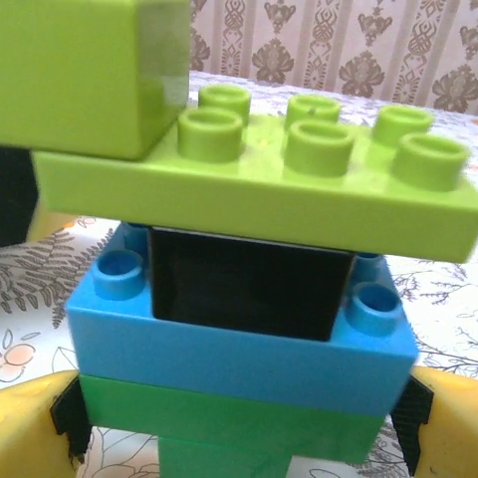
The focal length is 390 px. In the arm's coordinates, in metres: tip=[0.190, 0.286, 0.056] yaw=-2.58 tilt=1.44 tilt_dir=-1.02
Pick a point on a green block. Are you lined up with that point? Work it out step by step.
Green block: at (181, 458)
Spot straight below the gripper: (243, 386)
Gap right in the picture ≈ -0.013 m
Gap up in the picture ≈ -0.011 m
Picture right, in the arm's axes = (cos(yaw), sin(yaw)) = (cos(-2.58), sin(-2.58)) = (-0.846, -0.533)
Picture up, in the arm's axes = (-sin(yaw), cos(yaw)) = (0.533, -0.846)
Move = gap right · picture right + gap up · picture up = -0.013 · (-0.846, -0.533) + (-0.011) · (0.533, -0.846) = (0.005, 0.016) m
New position = tip + move = (0.190, 0.286) + (0.005, 0.016) = (0.195, 0.302) m
Distance to move = √(0.005² + 0.016²) = 0.017 m
Lined up (within 0.02 m)? 0.017 < 0.02, so yes
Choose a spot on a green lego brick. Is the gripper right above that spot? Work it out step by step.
Green lego brick: at (266, 428)
Spot straight below the gripper: (243, 386)
Gap right in the picture ≈ 0.005 m
Gap up in the picture ≈ -0.013 m
Picture right, in the arm's axes = (cos(yaw), sin(yaw)) = (cos(-2.58), sin(-2.58)) = (-0.846, -0.533)
Picture up, in the arm's axes = (-sin(yaw), cos(yaw)) = (0.533, -0.846)
Move = gap right · picture right + gap up · picture up = 0.005 · (-0.846, -0.533) + (-0.013) · (0.533, -0.846) = (-0.011, 0.008) m
New position = tip + move = (0.190, 0.286) + (-0.011, 0.008) = (0.179, 0.294) m
Distance to move = √((-0.011)² + 0.008²) = 0.014 m
Lined up (within 0.02 m)? 0.014 < 0.02, so yes
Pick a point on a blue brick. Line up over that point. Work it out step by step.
Blue brick: at (354, 372)
Spot straight below the gripper: (243, 386)
Gap right in the picture ≈ 0.018 m
Gap up in the picture ≈ -0.015 m (measured parallel to the ground, though from here the point appears above the landing spot)
Picture right, in the arm's axes = (cos(yaw), sin(yaw)) = (cos(-2.58), sin(-2.58)) = (-0.846, -0.533)
Picture up, in the arm's axes = (-sin(yaw), cos(yaw)) = (0.533, -0.846)
Move = gap right · picture right + gap up · picture up = 0.018 · (-0.846, -0.533) + (-0.015) · (0.533, -0.846) = (-0.023, 0.003) m
New position = tip + move = (0.190, 0.286) + (-0.023, 0.003) = (0.167, 0.289) m
Distance to move = √((-0.023)² + 0.003²) = 0.023 m
Lined up already (within 0.02 m)? 0.023 ≥ 0.02, so no
